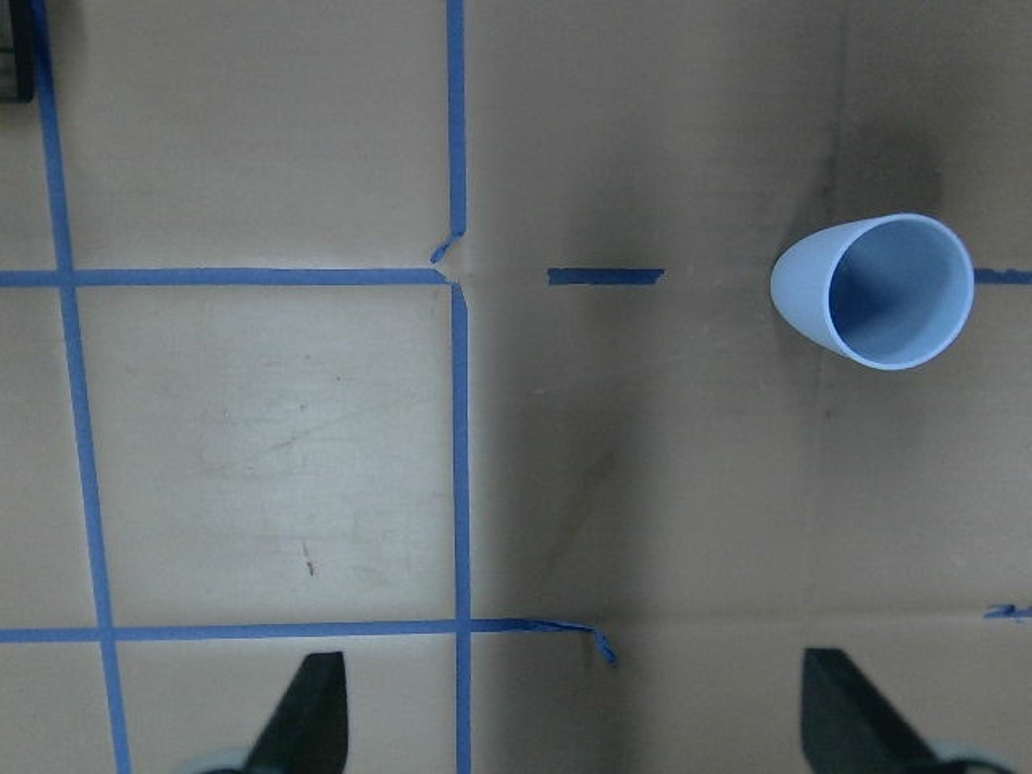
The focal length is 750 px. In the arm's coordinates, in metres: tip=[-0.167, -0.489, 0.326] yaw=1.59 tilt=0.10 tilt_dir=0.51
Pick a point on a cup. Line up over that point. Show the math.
Cup: at (879, 289)
Spot straight below the gripper: (515, 380)
Error right in the image ≈ 0.220 m
Error up in the image ≈ 0.059 m
Image right, in the arm's axes = (cos(yaw), sin(yaw)) = (cos(1.59), sin(1.59)) = (-0.019, 1.000)
Image up, in the arm's axes = (-sin(yaw), cos(yaw)) = (-1.000, -0.019)
Move = error right × image right + error up × image up = 0.220 × (-0.019, 1.000) + 0.059 × (-1.000, -0.019) = (-0.063, 0.219) m
Goal = tip + move = (-0.167, -0.489) + (-0.063, 0.219) = (-0.230, -0.270) m
Length of the move = √((-0.063)² + 0.219²) = 0.228 m
Lined up already (within 0.02 m)? 0.228 ≥ 0.02, so no
